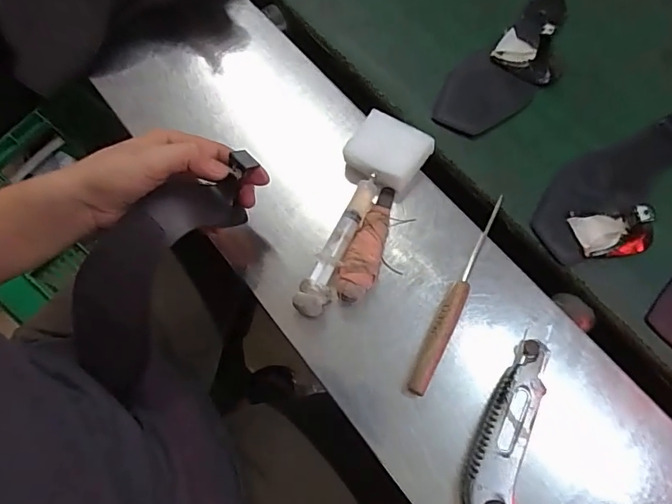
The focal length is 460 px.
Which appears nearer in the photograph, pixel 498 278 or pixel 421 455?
pixel 421 455

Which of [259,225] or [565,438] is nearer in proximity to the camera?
[565,438]

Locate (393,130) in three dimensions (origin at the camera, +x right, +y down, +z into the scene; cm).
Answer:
(5.3, -11.3, 42.4)

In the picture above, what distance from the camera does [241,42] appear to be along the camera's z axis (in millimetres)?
505

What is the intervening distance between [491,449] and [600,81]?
40.5cm

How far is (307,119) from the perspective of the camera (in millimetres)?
476

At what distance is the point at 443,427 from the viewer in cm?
36.4

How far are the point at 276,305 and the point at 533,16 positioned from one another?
0.440 meters

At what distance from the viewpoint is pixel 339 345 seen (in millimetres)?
384

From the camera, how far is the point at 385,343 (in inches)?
15.01

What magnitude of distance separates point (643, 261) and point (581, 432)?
0.170 meters

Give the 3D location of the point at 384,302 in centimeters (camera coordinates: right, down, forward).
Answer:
(4.2, 4.4, 39.7)

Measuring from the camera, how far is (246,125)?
48.3 cm

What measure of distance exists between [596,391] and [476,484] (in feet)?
0.417

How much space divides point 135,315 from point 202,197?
106 mm

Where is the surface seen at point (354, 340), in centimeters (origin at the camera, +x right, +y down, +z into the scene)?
(1.6, 7.5, 38.5)

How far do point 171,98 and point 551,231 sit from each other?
407 millimetres

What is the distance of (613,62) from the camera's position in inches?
19.68

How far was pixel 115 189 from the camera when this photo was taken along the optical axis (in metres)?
0.325

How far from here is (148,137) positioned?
1.105 ft

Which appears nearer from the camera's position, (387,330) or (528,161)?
(387,330)
